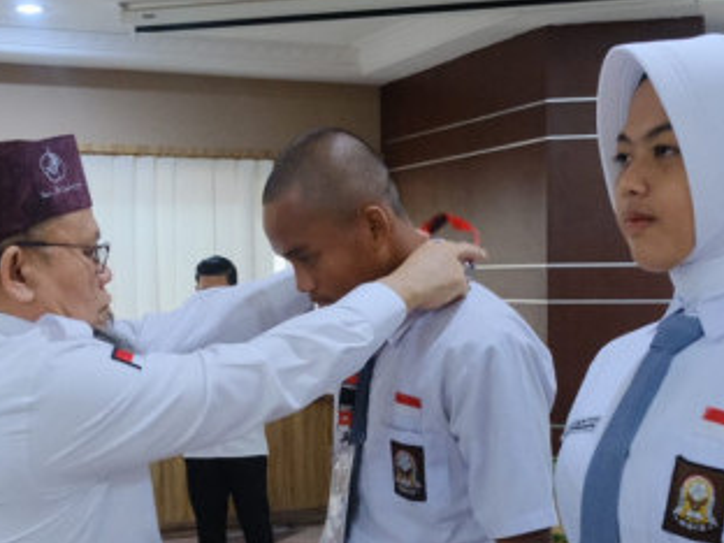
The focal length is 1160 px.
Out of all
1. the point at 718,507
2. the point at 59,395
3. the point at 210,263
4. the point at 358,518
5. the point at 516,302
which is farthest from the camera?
the point at 516,302

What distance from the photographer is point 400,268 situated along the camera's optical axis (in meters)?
1.59

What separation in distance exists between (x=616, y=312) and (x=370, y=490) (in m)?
4.87

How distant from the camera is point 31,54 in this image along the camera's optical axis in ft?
22.5

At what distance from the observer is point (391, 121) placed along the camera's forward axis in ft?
26.1

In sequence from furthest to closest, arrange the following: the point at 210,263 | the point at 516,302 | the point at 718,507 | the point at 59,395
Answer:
the point at 516,302, the point at 210,263, the point at 59,395, the point at 718,507

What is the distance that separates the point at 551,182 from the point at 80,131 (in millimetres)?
2875

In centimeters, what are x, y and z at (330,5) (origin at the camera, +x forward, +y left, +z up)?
(626, 16, 138)

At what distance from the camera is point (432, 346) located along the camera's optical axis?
63.1 inches

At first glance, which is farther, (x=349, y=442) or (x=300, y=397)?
(x=349, y=442)

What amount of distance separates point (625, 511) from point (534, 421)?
0.42m

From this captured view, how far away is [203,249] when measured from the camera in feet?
24.1

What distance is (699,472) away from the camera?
1.09 m

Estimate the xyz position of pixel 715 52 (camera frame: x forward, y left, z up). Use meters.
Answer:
(1.16, -0.35, 0.21)

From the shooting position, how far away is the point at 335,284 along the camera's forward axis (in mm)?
1691

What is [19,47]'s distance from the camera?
677 centimetres

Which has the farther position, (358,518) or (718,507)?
(358,518)

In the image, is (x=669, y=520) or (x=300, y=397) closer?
(x=669, y=520)

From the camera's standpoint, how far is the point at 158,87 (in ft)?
24.2

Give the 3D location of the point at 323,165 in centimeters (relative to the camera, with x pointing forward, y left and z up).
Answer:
(166, 5, 15)

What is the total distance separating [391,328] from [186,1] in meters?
5.13

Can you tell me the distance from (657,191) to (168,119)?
21.0ft

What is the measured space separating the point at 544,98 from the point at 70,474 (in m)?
5.35
